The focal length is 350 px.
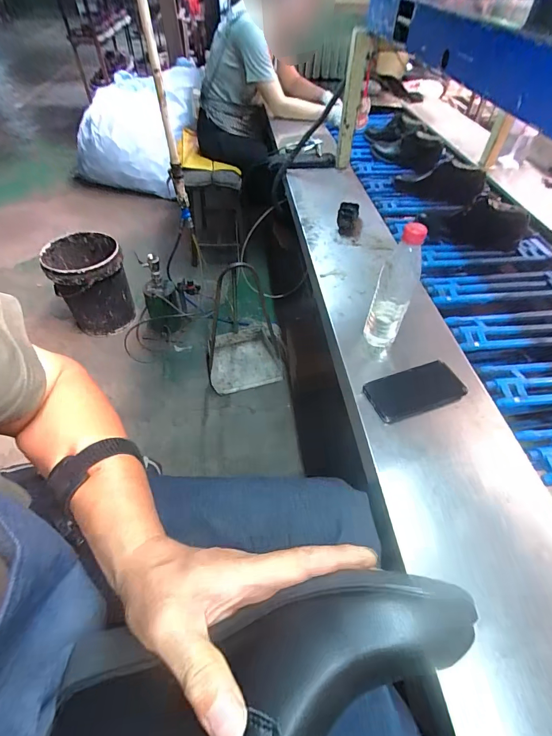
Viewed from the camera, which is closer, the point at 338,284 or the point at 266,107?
the point at 338,284

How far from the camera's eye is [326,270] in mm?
863

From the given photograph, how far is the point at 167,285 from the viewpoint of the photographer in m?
1.795

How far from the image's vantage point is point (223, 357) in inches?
71.41

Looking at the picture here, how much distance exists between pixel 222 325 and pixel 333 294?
125.9 centimetres

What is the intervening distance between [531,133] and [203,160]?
1582mm

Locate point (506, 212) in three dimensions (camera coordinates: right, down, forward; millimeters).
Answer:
(632, -426, 966)

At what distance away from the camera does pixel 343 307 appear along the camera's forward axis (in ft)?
2.563

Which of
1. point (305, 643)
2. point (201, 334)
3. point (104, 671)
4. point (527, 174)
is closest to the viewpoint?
point (305, 643)

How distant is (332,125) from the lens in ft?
5.716

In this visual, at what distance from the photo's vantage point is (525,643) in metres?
0.387

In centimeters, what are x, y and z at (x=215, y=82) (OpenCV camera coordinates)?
(-30.6, -143.5, 177.5)

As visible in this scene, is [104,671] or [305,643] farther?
[104,671]

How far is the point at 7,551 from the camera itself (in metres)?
0.224

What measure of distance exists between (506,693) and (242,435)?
3.900 feet

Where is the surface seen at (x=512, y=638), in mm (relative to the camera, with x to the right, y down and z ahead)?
(261, 298, 389)

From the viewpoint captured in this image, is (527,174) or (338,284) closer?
(338,284)

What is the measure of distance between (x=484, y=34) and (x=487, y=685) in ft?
2.952

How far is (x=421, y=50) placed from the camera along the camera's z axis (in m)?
0.769

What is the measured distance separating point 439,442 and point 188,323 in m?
1.646

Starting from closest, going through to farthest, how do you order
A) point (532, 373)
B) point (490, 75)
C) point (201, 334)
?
1. point (490, 75)
2. point (532, 373)
3. point (201, 334)

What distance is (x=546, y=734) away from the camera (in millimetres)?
343

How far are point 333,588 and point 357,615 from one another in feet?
0.060
